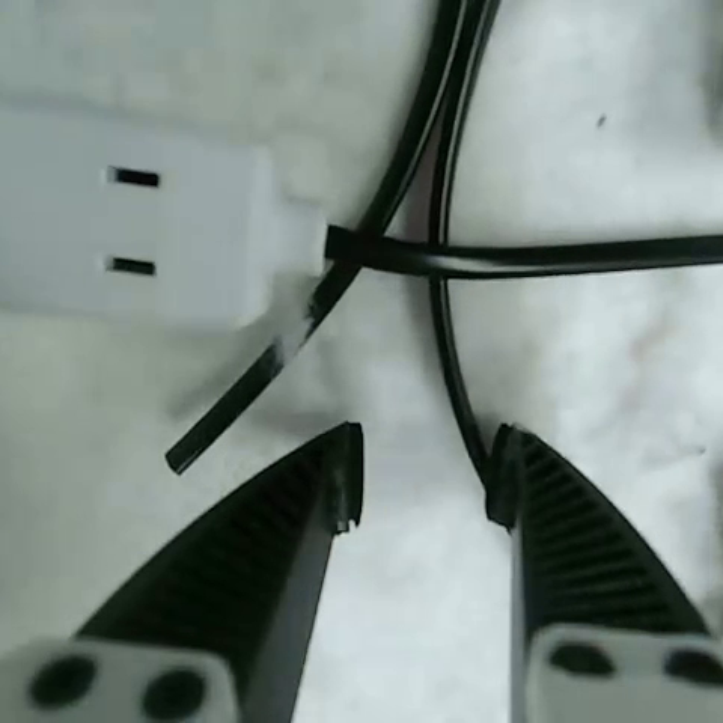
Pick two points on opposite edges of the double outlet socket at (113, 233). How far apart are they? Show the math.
True size ≈ 2.7 cm
Endpoints: (104, 314), (126, 119)
Size in the image = sqrt((126 - 104)^2 + (314 - 119)^2) = 196 px
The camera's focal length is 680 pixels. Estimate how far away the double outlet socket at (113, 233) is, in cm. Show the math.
Distance from the camera = focal length * true size / size in the image = 680 * 2.7 / 196 = 9.4 cm
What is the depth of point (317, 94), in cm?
10.6
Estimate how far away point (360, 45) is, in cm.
10.4
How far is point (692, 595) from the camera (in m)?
0.136
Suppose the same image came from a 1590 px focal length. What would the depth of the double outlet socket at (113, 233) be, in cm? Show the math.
Distance from the camera = focal length * true size / size in the image = 1590 * 2.7 / 196 = 21.9 cm
